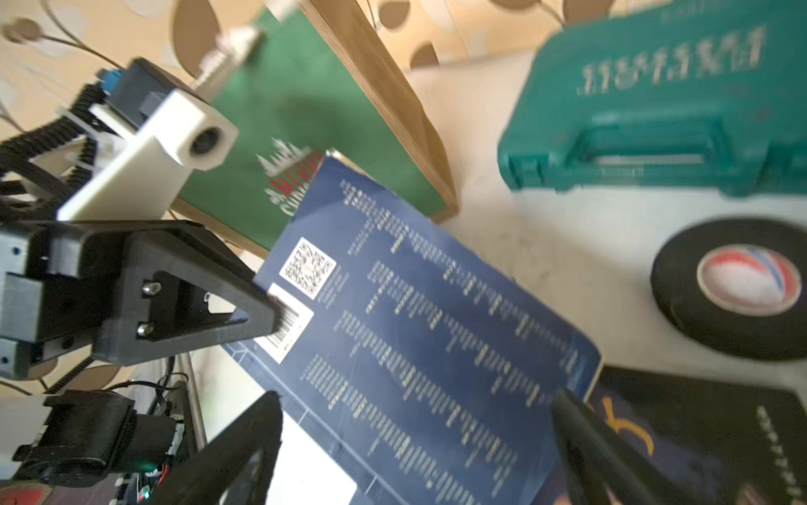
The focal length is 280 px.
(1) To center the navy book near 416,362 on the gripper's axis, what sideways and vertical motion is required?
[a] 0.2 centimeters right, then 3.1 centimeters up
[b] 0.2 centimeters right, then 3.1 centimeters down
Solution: b
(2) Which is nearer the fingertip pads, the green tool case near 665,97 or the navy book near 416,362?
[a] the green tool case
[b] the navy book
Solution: b
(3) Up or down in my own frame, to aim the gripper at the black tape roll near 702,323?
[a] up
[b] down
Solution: b
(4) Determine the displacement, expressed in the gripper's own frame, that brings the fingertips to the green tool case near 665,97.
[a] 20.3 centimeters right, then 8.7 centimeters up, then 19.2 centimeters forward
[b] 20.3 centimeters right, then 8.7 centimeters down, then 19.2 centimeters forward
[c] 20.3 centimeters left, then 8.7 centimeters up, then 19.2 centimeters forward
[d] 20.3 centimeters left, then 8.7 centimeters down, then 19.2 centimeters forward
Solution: a
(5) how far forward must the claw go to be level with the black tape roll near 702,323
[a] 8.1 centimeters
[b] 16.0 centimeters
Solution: a
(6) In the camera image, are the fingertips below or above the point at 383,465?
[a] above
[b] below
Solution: a
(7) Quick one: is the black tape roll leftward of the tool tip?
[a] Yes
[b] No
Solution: b
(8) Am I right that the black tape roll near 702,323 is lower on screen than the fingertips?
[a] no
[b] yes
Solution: a
